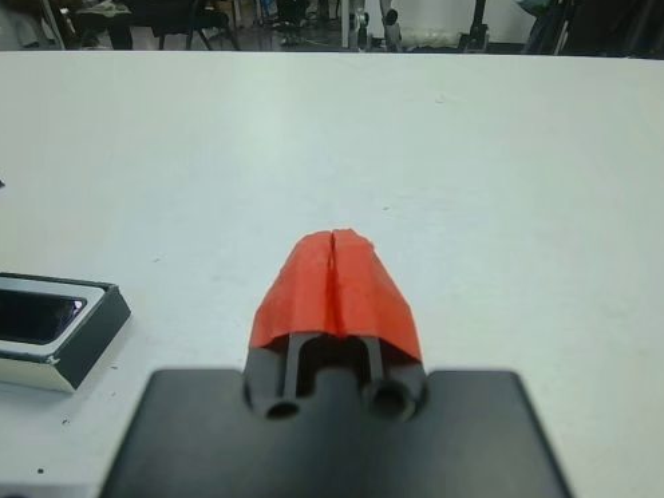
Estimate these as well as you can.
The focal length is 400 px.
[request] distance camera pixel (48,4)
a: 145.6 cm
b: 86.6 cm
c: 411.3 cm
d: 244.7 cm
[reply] d: 244.7 cm
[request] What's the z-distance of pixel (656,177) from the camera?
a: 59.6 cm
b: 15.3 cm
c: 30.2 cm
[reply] c: 30.2 cm
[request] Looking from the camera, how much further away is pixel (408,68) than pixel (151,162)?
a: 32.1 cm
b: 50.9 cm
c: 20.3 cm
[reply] c: 20.3 cm
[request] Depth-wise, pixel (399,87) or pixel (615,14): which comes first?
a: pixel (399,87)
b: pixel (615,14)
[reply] a: pixel (399,87)
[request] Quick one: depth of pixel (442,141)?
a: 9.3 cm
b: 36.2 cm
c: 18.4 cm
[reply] b: 36.2 cm
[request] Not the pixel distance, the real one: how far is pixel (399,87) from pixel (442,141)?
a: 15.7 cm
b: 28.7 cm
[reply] a: 15.7 cm
